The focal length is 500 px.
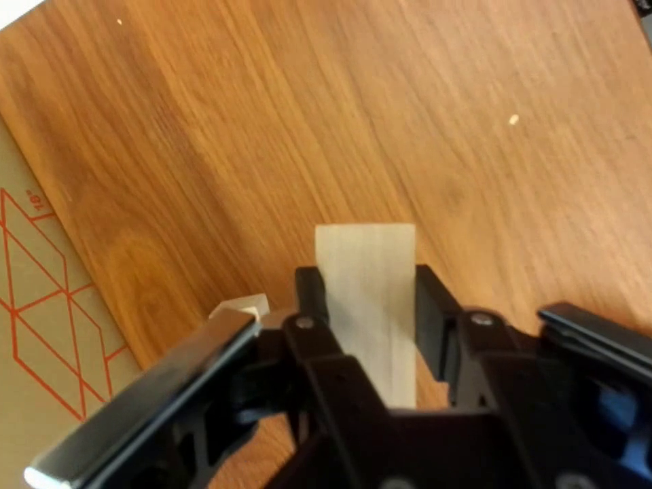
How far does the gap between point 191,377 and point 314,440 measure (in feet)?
0.10

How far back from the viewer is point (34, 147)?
0.30 meters

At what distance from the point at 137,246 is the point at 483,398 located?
0.25 m

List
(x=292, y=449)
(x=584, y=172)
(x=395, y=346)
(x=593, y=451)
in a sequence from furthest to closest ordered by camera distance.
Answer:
(x=292, y=449)
(x=584, y=172)
(x=395, y=346)
(x=593, y=451)

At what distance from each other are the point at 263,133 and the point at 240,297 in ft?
0.33

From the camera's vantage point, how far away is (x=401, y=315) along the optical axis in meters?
0.16

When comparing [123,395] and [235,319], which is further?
[235,319]

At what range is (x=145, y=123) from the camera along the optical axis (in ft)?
0.95

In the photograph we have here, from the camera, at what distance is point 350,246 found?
0.15 metres

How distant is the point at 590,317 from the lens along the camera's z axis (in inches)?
5.15

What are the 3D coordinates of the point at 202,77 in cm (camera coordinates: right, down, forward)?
(-7.2, -9.7, 28.5)

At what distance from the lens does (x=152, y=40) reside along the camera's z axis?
0.28m

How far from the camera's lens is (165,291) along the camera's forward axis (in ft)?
1.00

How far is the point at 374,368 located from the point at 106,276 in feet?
0.70

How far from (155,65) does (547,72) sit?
21.7 centimetres

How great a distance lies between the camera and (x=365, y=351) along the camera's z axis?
158mm

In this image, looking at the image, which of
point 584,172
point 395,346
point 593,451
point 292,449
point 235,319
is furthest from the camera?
point 292,449

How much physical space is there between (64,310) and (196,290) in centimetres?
8.0

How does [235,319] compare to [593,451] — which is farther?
[235,319]

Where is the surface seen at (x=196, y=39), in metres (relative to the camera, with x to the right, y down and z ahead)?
(-0.074, -0.118, 0.282)

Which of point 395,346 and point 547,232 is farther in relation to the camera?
point 547,232

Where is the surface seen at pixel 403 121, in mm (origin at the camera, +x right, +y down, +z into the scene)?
(42, -68, 282)

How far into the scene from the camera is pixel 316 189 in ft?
0.95
